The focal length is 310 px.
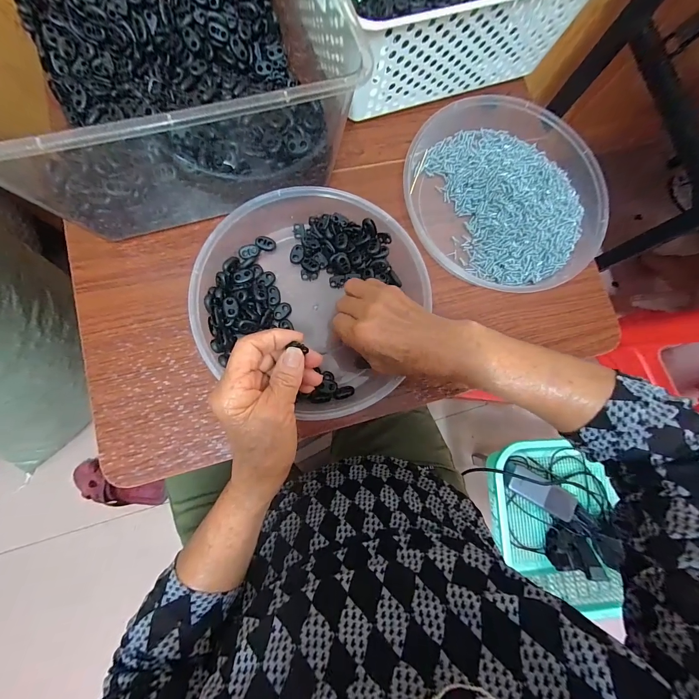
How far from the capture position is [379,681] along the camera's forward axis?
178 mm

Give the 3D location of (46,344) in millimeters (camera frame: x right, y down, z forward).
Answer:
(-497, -9, 514)

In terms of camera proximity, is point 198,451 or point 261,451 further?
point 198,451

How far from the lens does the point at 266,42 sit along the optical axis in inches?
14.55

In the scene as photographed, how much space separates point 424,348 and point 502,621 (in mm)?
181

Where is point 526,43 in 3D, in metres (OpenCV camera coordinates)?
(0.209, -0.360, 0.369)

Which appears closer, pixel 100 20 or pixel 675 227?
pixel 100 20

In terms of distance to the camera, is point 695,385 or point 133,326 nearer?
point 133,326

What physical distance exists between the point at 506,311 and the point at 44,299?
67.8 centimetres

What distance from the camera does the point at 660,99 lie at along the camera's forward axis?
544 millimetres

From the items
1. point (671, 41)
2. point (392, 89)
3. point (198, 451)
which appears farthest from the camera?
point (671, 41)

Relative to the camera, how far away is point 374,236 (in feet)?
1.125

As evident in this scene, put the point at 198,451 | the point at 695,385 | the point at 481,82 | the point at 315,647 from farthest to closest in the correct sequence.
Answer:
the point at 695,385
the point at 481,82
the point at 198,451
the point at 315,647

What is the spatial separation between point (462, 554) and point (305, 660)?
12.8 centimetres

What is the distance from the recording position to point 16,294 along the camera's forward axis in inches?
17.71

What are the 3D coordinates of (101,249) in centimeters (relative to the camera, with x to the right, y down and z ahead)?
(-25.6, -10.3, 32.4)

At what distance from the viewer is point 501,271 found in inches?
14.32

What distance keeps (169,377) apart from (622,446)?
0.393 metres

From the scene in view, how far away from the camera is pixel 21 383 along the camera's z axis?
506mm

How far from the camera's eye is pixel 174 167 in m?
0.263

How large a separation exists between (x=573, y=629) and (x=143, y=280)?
1.434ft

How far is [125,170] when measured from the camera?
26.9cm

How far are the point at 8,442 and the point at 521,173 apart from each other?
39.38 inches
